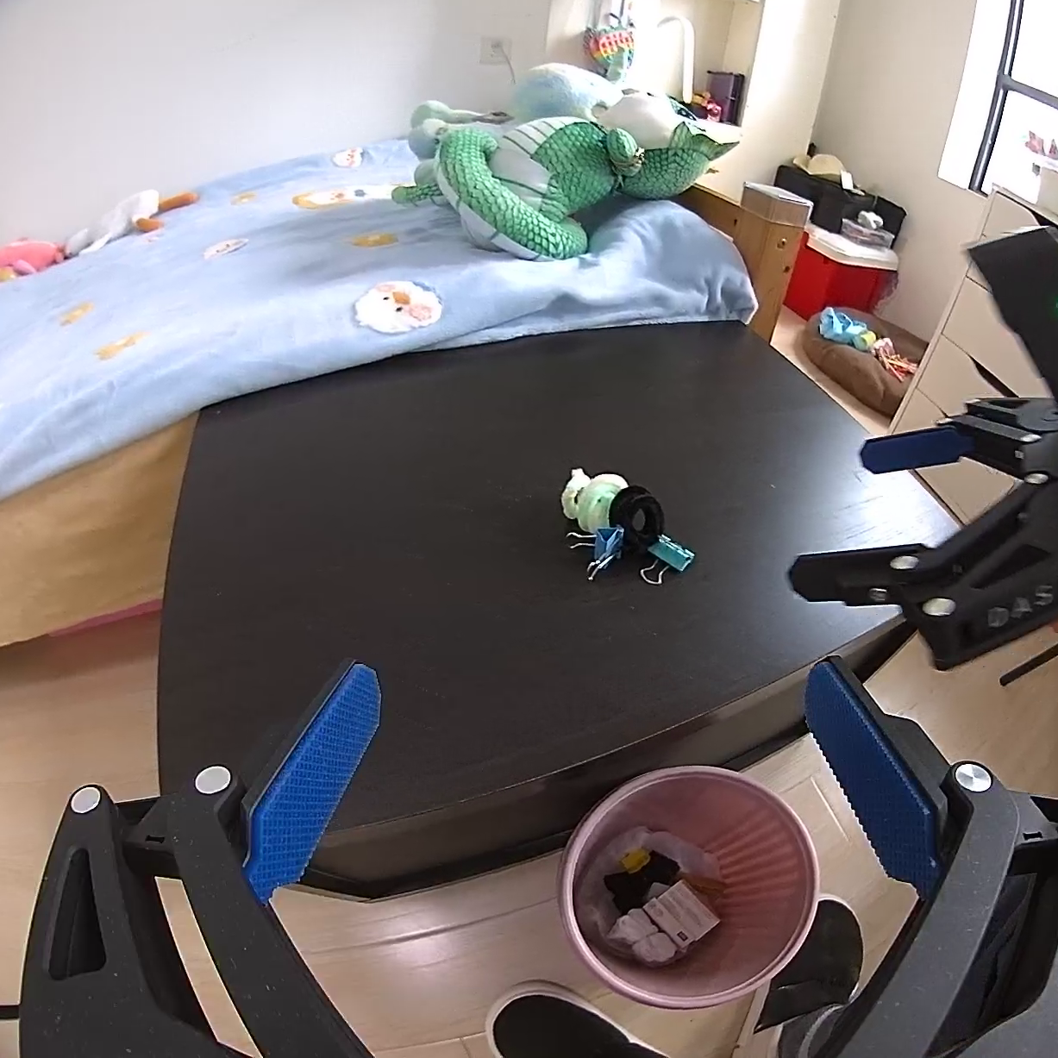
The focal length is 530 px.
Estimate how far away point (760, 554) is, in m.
0.334
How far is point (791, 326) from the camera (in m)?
1.509
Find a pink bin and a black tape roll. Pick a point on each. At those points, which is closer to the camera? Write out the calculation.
Pink bin: pixel (727, 814), depth ≈ 43.4 cm
Black tape roll: pixel (636, 510), depth ≈ 31.2 cm
Depths: 31.2 < 43.4
Answer: black tape roll
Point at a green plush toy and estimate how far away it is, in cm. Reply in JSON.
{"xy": [516, 188], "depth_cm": 50.4}
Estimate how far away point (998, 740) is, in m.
0.632
